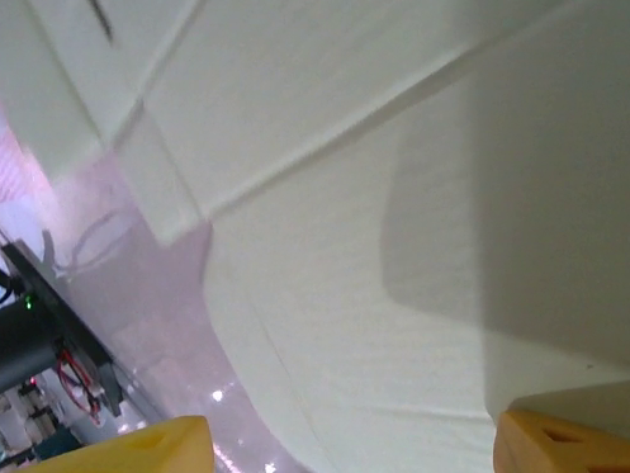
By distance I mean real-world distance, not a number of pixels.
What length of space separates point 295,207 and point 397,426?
2.29 inches

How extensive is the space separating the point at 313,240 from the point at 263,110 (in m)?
0.03

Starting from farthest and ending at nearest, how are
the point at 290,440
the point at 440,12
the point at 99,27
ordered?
the point at 290,440 → the point at 99,27 → the point at 440,12

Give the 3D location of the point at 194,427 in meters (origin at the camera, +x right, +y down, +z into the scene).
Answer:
(-0.021, 0.033, 0.085)

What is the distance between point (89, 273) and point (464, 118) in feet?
0.88

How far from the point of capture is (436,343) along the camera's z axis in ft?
0.31

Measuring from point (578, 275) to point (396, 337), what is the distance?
0.146 ft

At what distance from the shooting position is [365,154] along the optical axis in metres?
0.09

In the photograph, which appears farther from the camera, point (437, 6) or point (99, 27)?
point (99, 27)

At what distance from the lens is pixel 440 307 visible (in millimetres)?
91

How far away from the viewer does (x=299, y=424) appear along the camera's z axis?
0.16 metres

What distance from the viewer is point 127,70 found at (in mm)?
149

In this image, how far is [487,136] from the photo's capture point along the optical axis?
7.0cm

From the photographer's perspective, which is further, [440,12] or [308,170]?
[308,170]

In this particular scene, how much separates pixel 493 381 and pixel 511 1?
2.46 inches

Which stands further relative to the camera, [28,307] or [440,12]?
[28,307]

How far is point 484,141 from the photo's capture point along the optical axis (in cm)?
7.1

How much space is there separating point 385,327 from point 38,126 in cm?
21.3

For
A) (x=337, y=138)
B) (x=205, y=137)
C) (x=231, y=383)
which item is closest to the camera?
(x=337, y=138)

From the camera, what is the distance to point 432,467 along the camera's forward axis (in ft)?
0.37

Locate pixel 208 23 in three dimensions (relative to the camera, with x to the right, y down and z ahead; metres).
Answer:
(-0.023, -0.046, 0.110)

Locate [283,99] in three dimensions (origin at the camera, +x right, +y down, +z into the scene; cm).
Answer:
(-0.6, -2.7, 10.1)

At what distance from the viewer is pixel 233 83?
112mm
